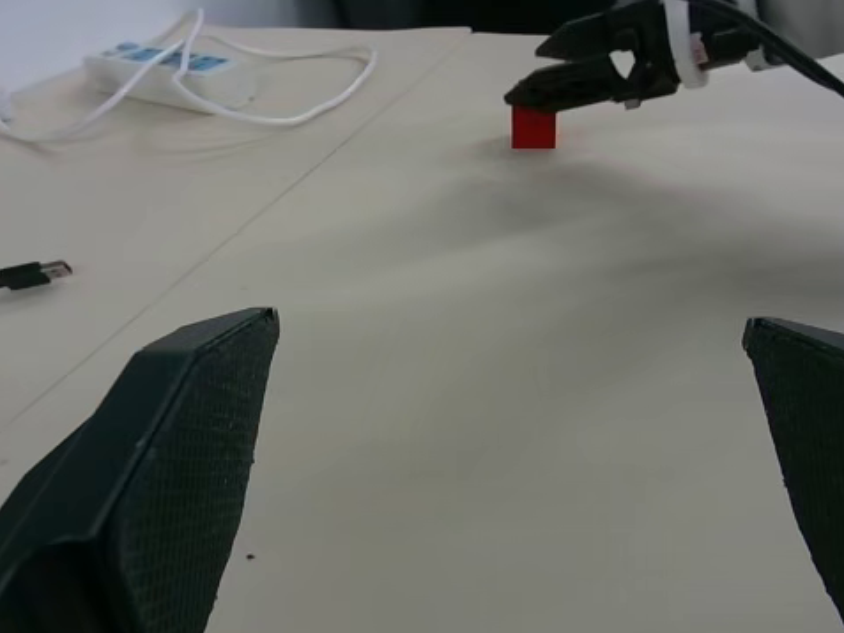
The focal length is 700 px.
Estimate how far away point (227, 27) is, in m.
0.872
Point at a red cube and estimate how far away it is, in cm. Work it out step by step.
Pixel: (533, 129)
Endpoints: (512, 128), (556, 128)
Size in pixels = 556 - 512 = 44 px
Real size ≈ 3.2 cm
Distance = focal length * real size / size in pixels = 700 * 3.2 / 44 = 50.9 cm
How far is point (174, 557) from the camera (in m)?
0.067
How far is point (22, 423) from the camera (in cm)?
29.4
